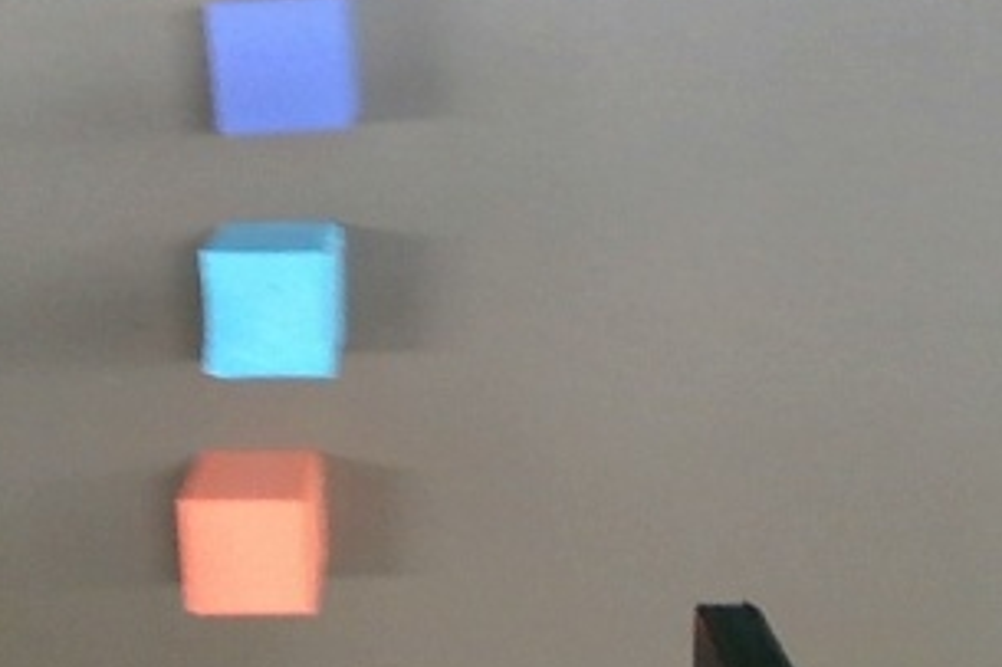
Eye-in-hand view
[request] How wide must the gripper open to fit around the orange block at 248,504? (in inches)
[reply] 2.9 in
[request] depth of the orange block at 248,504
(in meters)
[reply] 0.618 m
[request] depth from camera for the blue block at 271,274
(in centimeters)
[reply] 59.1 cm
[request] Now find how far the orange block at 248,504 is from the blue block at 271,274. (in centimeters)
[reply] 11.8 cm
